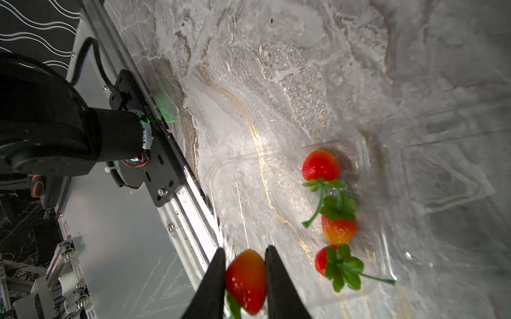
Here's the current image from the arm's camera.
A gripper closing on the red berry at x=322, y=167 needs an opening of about 1.0 inches.
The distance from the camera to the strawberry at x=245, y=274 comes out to 2.9 inches.
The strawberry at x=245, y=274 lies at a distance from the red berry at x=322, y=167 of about 3.5 inches.
